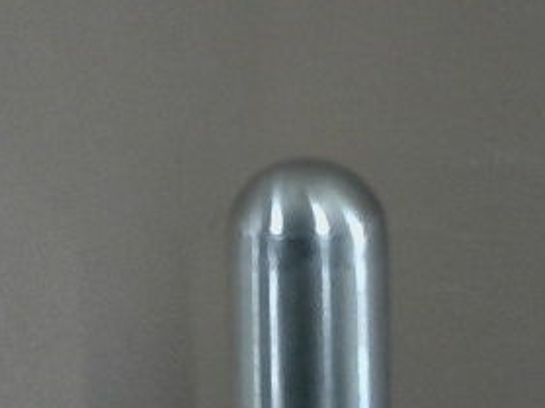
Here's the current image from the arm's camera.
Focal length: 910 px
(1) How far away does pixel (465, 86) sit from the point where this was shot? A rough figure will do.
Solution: 21 cm
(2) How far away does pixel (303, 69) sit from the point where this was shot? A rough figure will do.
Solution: 22 cm
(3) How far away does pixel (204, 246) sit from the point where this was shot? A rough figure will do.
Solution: 24 cm
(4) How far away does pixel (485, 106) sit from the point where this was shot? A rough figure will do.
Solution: 22 cm
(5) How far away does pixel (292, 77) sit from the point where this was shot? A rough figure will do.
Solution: 22 cm
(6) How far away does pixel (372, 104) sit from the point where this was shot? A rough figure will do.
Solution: 22 cm
